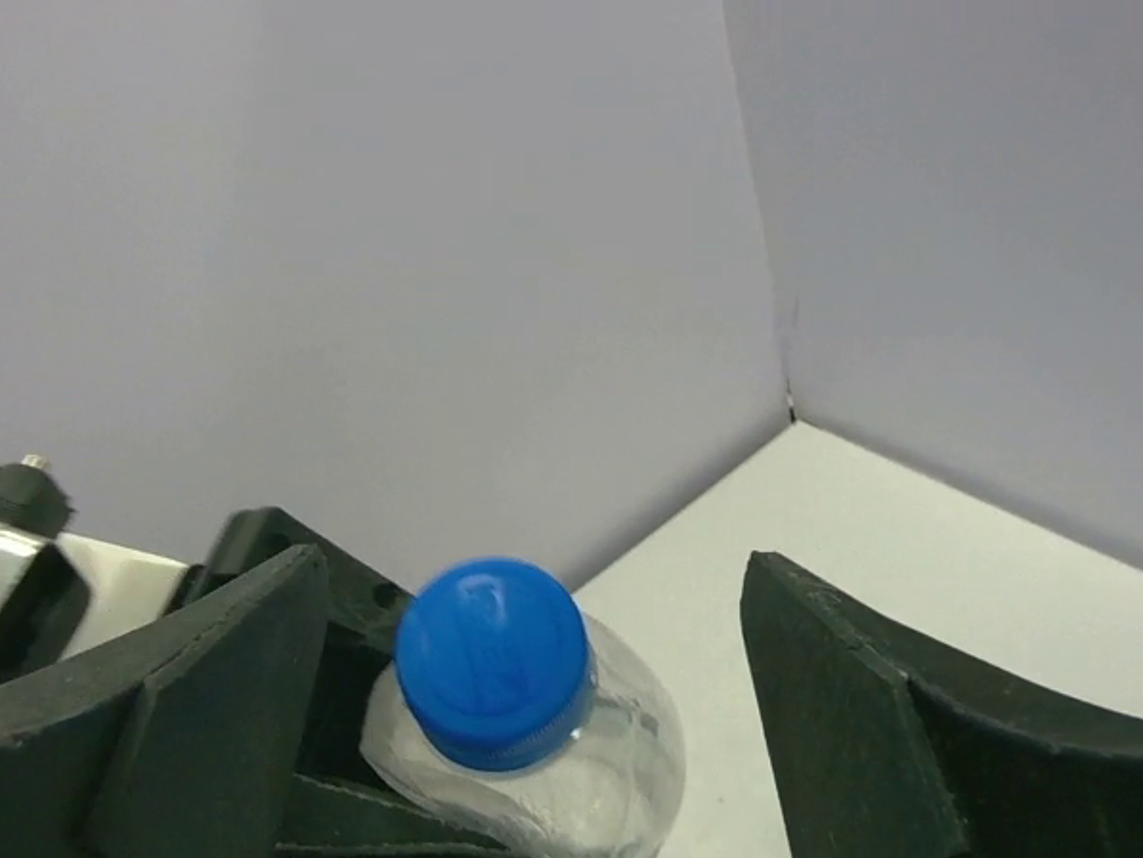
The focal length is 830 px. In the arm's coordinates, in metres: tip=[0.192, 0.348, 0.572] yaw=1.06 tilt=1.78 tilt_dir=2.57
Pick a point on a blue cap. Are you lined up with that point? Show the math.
Blue cap: pixel (496, 667)
Spot straight below the gripper: (632, 794)
Error right in the image ≈ -0.004 m
Error up in the image ≈ -0.028 m (measured in the arm's xy plane; from this camera angle, the point appears above the landing spot)
Image right, in the arm's axes = (cos(yaw), sin(yaw)) = (cos(1.06), sin(1.06)) = (0.489, 0.872)
Image up, in the arm's axes = (-sin(yaw), cos(yaw)) = (-0.872, 0.489)
Move = error right × image right + error up × image up = -0.004 × (0.489, 0.872) + (-0.028) × (-0.872, 0.489) = (0.022, -0.017) m
Goal = tip + move = (0.192, 0.348) + (0.022, -0.017) = (0.214, 0.331) m
Length of the move = √(0.022² + (-0.017)²) = 0.028 m
Lined up (within 0.02 m)? 0.028 ≥ 0.02, so no
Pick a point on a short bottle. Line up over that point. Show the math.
Short bottle: pixel (522, 736)
Spot straight below the gripper: (632, 794)
Error right in the image ≈ -0.002 m
Error up in the image ≈ -0.034 m (measured in the arm's xy plane; from this camera angle, the point appears above the landing spot)
Image right, in the arm's axes = (cos(yaw), sin(yaw)) = (cos(1.06), sin(1.06)) = (0.489, 0.872)
Image up, in the arm's axes = (-sin(yaw), cos(yaw)) = (-0.872, 0.489)
Move = error right × image right + error up × image up = -0.002 × (0.489, 0.872) + (-0.034) × (-0.872, 0.489) = (0.029, -0.018) m
Goal = tip + move = (0.192, 0.348) + (0.029, -0.018) = (0.221, 0.330) m
Length of the move = √(0.029² + (-0.018)²) = 0.034 m
Lined up already (within 0.02 m)? 0.034 ≥ 0.02, so no
